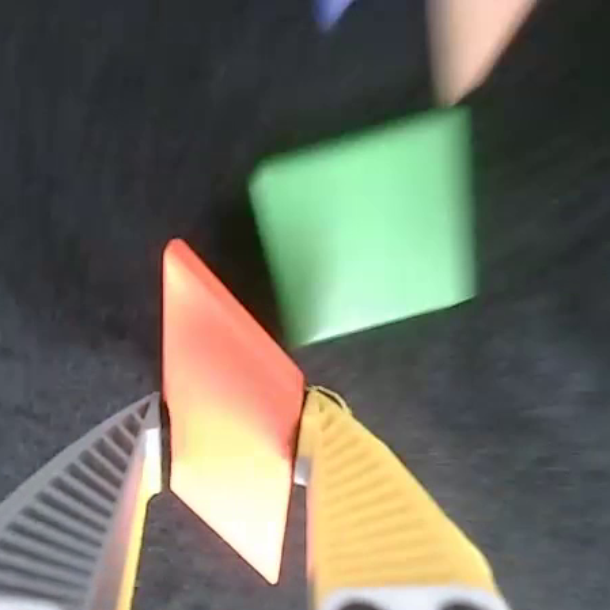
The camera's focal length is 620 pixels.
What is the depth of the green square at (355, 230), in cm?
13.1
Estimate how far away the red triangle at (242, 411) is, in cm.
12.9
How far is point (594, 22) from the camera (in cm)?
11.5
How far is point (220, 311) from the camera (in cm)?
11.7
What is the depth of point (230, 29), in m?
0.110
